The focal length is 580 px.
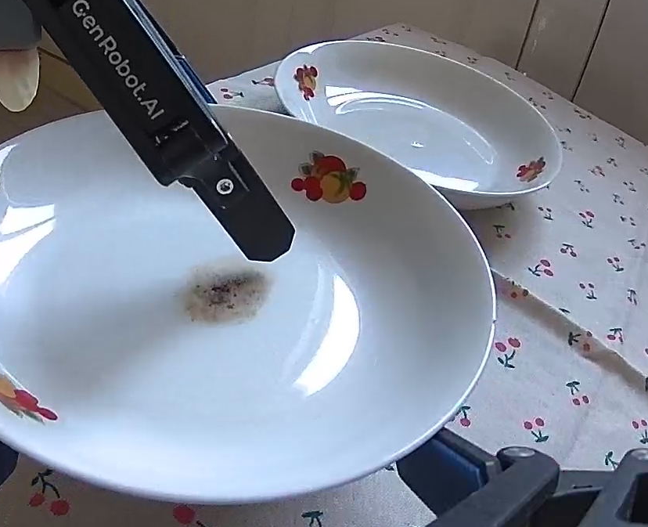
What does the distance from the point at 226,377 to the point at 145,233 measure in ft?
0.200

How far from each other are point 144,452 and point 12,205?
3.56 inches

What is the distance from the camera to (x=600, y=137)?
17.73 inches

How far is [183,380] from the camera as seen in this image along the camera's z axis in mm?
149

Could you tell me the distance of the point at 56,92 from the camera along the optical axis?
4.492 ft

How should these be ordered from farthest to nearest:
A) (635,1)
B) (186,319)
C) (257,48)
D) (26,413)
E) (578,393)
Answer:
(257,48), (635,1), (578,393), (186,319), (26,413)

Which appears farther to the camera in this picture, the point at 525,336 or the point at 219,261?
the point at 525,336

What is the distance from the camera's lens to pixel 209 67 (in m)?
1.054

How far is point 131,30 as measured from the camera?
125 millimetres

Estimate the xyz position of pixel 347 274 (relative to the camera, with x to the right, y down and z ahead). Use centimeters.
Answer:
(0.8, 0.4, 19.1)

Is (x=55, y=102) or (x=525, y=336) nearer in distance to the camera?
(x=525, y=336)

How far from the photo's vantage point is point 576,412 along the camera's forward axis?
0.763 feet

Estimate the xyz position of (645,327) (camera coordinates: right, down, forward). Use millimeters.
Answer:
(180, 33, 286)

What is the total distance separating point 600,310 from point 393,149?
0.514 ft

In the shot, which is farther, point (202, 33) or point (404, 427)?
point (202, 33)

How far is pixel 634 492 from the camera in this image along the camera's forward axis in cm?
8.1

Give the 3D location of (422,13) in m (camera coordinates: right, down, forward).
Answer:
(0.152, -0.352, 0.774)

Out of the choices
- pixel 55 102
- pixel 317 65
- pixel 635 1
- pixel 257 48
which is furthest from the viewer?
pixel 55 102

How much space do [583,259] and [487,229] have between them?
0.208 ft

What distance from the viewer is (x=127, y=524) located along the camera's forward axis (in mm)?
162

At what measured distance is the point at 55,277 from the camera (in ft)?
0.528

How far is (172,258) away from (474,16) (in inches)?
27.42

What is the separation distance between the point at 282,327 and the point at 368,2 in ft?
2.505
